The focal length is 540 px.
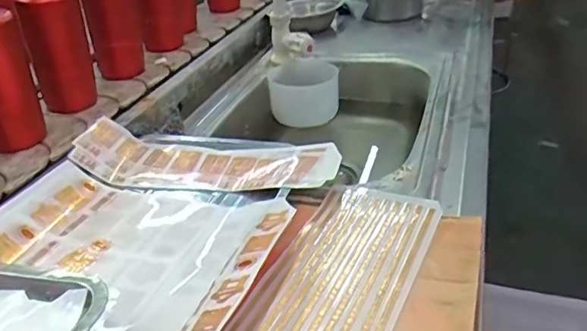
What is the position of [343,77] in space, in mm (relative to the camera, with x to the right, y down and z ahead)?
(91, -161, 986)

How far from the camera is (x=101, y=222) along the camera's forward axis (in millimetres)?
575

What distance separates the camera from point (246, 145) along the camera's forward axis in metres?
0.659

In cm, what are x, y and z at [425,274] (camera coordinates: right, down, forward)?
(11.3, 9.3, 45.9)

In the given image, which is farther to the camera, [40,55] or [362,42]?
[362,42]

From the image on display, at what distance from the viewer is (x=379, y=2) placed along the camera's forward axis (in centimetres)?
109.6

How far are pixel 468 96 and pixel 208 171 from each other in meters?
0.386

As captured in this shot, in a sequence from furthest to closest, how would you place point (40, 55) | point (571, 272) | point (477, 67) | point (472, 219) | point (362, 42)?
point (571, 272), point (362, 42), point (477, 67), point (40, 55), point (472, 219)

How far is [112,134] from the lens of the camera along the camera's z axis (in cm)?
67.8

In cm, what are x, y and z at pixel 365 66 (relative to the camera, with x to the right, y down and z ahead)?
(12.6, -17.4, 94.0)

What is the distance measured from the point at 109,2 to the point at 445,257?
0.658m

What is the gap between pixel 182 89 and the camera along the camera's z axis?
836mm

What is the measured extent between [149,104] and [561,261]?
118.7 centimetres

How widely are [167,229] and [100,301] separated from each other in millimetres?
171

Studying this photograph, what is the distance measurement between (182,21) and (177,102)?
10.86 inches

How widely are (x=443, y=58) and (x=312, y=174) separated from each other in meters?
0.443

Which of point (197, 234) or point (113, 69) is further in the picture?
point (113, 69)

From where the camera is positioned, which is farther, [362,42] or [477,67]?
[362,42]

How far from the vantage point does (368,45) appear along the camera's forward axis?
43.10 inches

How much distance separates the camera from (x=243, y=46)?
1.061 m

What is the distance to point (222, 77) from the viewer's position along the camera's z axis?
1.015m

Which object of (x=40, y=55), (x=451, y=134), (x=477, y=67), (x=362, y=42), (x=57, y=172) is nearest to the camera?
(x=57, y=172)

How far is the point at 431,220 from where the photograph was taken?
1.700ft
